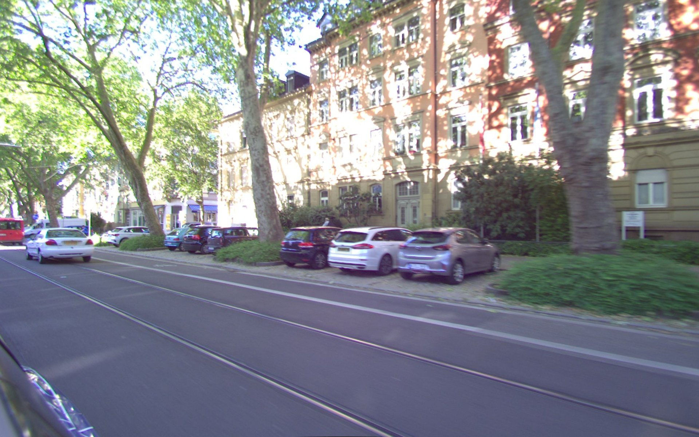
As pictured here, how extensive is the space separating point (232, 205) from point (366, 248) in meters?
30.1

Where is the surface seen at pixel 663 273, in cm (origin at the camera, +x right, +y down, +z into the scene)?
(560, 96, 638)

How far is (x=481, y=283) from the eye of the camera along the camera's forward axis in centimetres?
954

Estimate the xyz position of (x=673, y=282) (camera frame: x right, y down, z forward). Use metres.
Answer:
(5.56, 1.06, 6.13)

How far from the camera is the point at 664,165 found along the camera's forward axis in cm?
1520

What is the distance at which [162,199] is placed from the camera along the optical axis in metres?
48.7

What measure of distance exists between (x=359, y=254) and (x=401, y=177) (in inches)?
528

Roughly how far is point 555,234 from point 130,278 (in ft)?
51.4

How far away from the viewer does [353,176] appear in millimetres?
25604

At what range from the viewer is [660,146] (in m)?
15.2

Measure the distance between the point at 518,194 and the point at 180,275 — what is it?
13.8 meters

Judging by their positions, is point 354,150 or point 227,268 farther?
point 354,150

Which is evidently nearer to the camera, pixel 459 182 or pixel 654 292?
pixel 654 292

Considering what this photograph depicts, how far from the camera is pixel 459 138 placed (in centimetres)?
2159

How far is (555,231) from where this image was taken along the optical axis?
1507 cm

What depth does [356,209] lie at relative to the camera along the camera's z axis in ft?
84.2

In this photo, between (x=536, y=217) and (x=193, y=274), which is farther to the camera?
(x=536, y=217)

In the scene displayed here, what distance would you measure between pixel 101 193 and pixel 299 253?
66703mm

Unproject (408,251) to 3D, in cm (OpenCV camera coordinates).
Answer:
(174, 90, 978)

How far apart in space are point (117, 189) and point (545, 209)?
213ft

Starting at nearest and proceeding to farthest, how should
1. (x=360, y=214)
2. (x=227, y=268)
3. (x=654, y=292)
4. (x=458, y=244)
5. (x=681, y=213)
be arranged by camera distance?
(x=654, y=292)
(x=458, y=244)
(x=227, y=268)
(x=681, y=213)
(x=360, y=214)

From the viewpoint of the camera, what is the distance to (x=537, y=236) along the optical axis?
16637 mm

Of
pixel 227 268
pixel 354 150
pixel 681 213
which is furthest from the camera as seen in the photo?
pixel 354 150
